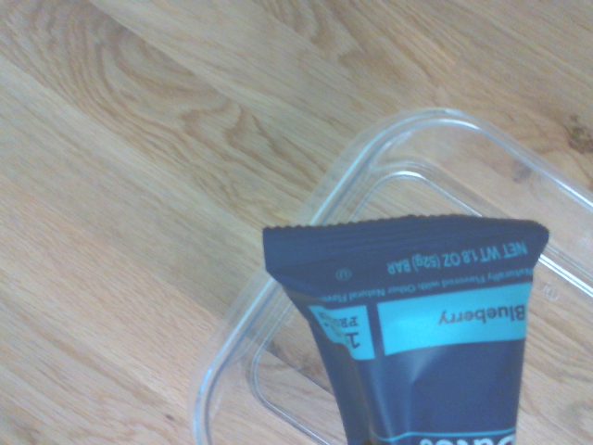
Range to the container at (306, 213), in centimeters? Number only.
31.1
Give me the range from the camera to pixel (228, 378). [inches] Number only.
12.0
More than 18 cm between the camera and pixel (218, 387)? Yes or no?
yes
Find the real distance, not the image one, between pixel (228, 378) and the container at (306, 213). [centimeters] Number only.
9.9
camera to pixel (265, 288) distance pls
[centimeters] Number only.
30.9
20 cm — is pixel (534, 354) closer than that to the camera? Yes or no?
no
